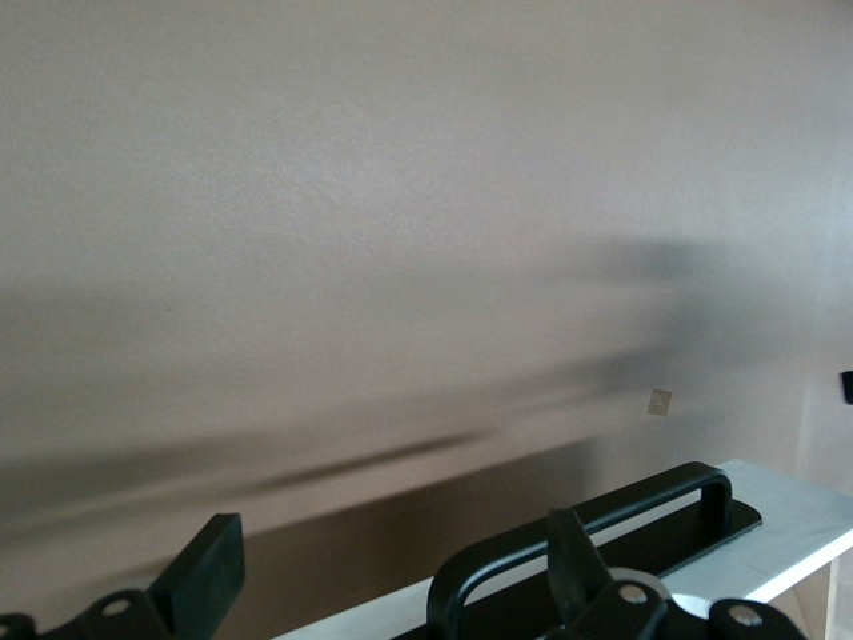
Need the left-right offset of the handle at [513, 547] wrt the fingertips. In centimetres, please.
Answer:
4.3 cm right
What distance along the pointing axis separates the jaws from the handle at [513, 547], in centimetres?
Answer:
3.4 cm
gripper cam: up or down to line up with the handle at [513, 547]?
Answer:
down
